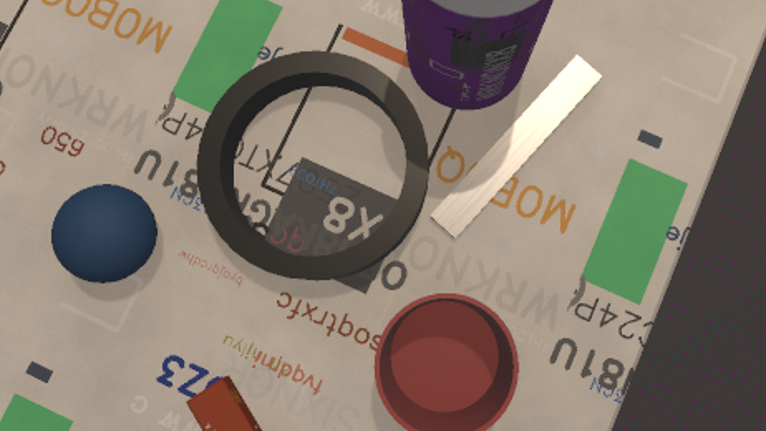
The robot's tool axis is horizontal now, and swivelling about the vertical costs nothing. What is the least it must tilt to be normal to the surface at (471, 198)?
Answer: 90°
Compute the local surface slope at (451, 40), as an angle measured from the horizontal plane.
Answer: 90°
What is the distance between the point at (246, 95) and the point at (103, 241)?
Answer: 3 inches
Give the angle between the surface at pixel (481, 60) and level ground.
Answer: 90°
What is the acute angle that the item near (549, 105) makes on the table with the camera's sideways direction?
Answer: 47°
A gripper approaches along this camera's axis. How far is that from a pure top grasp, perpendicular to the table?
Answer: 6°
